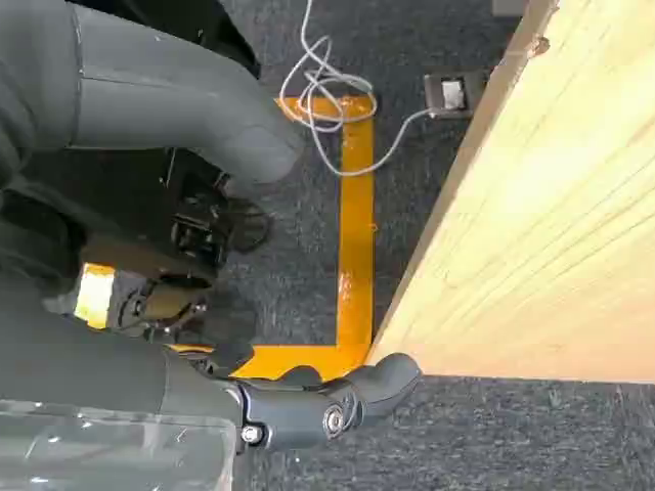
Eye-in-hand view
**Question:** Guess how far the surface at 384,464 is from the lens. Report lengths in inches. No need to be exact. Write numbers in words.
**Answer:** twenty-seven inches

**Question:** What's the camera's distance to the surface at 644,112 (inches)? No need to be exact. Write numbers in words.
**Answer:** six inches

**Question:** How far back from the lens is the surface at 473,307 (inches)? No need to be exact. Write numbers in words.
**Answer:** fourteen inches

